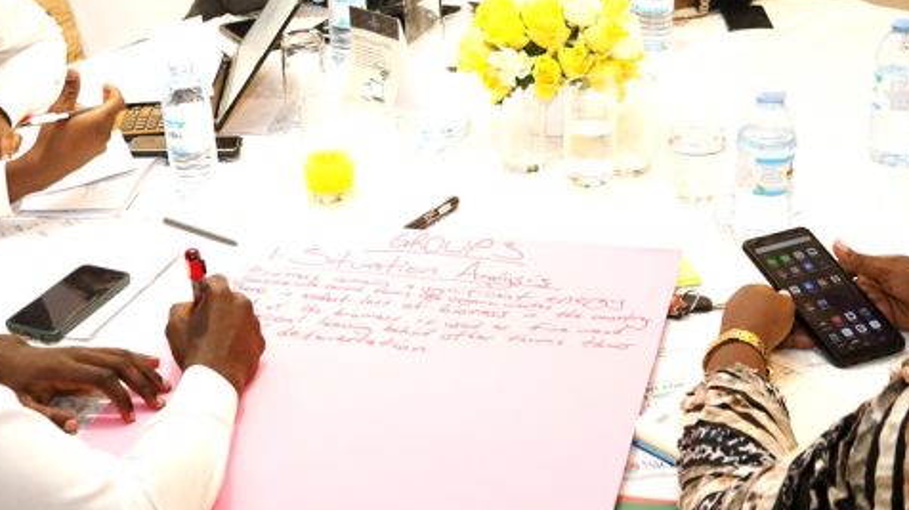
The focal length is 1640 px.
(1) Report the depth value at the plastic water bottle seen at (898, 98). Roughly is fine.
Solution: Roughly 205 centimeters from the viewpoint.
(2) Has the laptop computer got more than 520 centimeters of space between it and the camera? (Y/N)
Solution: N
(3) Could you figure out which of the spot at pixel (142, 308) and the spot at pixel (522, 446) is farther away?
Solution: That's the spot at pixel (142, 308).
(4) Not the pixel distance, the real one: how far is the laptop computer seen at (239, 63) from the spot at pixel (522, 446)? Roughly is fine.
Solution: Looks like 88 centimeters.
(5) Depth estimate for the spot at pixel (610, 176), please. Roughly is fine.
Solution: Its depth is about 200 centimeters.
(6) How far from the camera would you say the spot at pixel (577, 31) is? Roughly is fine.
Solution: Somewhere near 196 centimeters.
